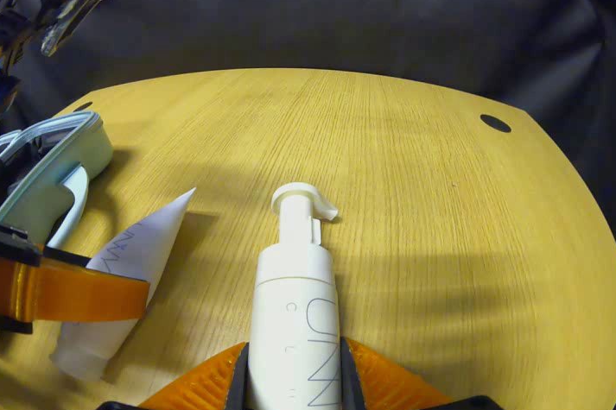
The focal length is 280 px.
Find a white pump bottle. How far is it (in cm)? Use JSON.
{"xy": [294, 343], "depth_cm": 11.6}
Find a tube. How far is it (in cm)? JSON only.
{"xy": [148, 246], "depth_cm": 16.3}
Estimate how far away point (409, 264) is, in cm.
18.7
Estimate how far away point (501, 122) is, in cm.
36.6
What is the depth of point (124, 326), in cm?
14.5
